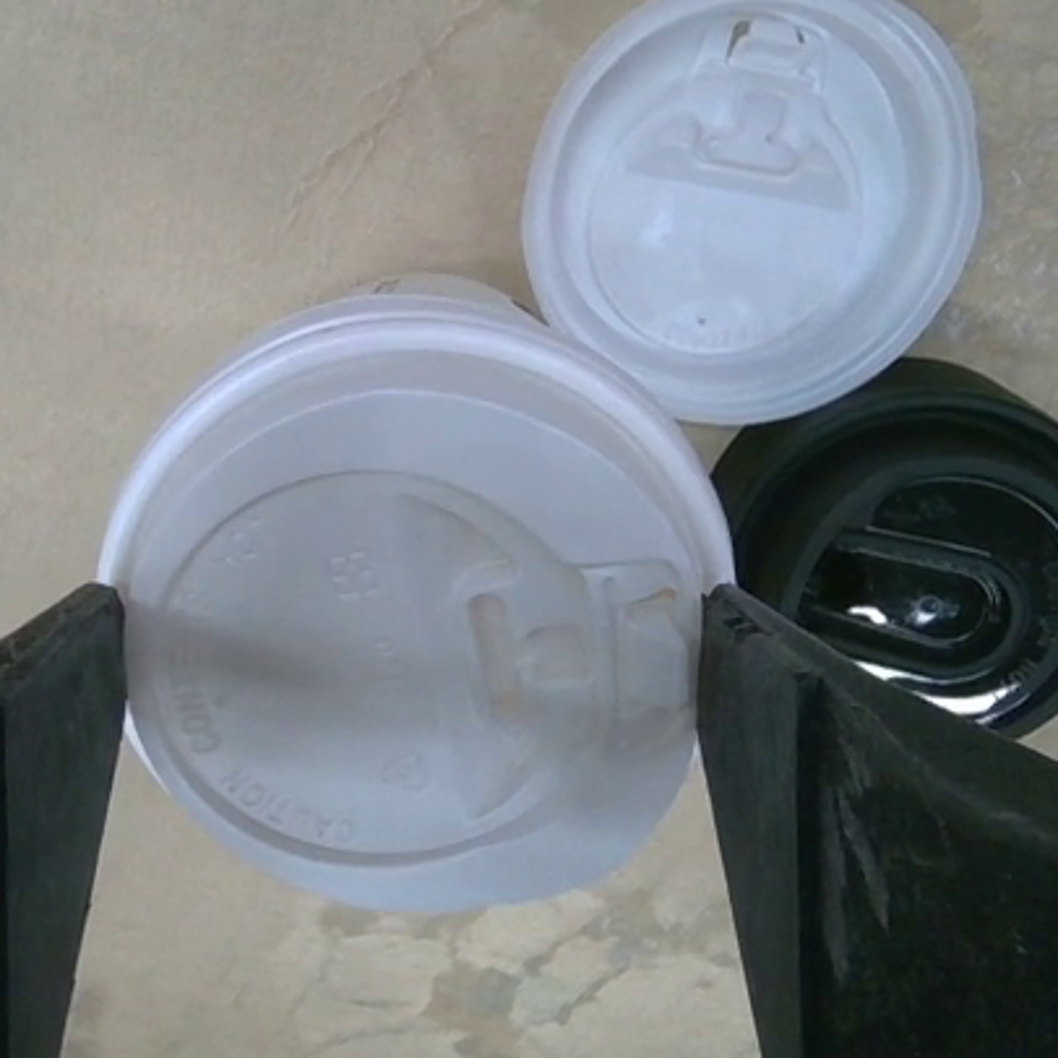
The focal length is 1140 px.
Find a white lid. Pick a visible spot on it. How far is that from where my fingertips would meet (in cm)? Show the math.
Where the fingertips would meet: pixel (410, 608), depth ≈ 15.0 cm
White lid: pixel (757, 175), depth ≈ 23.8 cm
Forward = object depth - fingertip depth = 23.8 - 15.0 = 8.8 cm
Right of the fingertips ≈ 7.2 cm
Down from the fingertips ≈ -8.2 cm
Distance = sqrt(forward^2 + right^2 + down^2) = sqrt(8.8^2 + 7.2^2 + (-8.2)^2) = 14.0 cm
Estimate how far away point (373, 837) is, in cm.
15.2
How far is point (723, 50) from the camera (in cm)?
22.6
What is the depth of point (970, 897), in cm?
7.4
